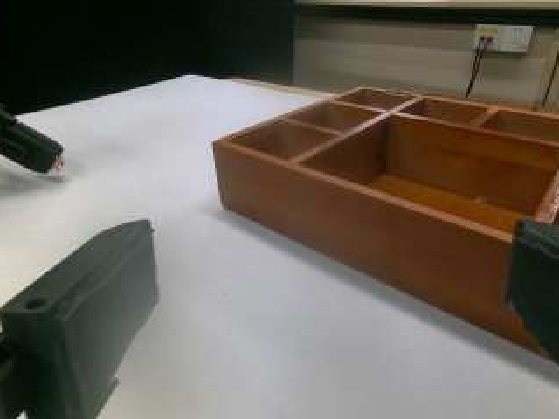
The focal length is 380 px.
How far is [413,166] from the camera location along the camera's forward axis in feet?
0.974

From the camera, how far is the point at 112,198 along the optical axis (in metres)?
0.305

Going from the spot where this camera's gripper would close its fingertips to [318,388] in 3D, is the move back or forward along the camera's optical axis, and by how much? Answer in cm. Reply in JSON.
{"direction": "forward", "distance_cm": 4.3}

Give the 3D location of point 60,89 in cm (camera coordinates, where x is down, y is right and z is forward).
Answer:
(-24.0, -43.9, 77.5)

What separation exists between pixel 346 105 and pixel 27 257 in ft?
0.846

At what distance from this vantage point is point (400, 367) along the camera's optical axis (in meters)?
0.160

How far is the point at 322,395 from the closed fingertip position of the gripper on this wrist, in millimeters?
78

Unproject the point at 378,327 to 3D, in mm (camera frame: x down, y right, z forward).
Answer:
(57, 48, 180)

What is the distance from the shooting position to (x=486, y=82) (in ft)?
4.257

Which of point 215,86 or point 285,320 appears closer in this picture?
point 285,320

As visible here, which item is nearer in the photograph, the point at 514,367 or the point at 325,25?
the point at 514,367

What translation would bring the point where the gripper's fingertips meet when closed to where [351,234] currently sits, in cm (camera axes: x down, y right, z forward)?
(0.5, 2.7, 9.5)

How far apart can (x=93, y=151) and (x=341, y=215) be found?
29.7 centimetres

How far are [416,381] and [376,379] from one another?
0.65 inches

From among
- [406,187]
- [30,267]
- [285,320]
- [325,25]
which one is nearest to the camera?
[285,320]

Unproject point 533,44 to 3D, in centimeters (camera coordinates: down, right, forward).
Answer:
(-52.7, 81.3, 117.2)

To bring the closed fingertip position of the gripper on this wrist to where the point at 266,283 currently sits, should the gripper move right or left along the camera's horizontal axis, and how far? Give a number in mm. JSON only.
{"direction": "left", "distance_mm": 20}

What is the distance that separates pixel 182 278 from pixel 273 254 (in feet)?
0.180

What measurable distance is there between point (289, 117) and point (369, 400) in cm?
21.3

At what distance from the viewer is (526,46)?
3.870 ft

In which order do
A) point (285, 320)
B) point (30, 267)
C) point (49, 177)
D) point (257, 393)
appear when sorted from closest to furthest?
1. point (257, 393)
2. point (285, 320)
3. point (30, 267)
4. point (49, 177)

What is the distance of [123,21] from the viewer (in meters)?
0.836

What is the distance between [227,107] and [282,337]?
0.388m

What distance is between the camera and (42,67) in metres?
0.742

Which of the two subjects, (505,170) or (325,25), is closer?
(505,170)

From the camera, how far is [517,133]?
0.954 ft

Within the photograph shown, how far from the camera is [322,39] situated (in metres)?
1.578
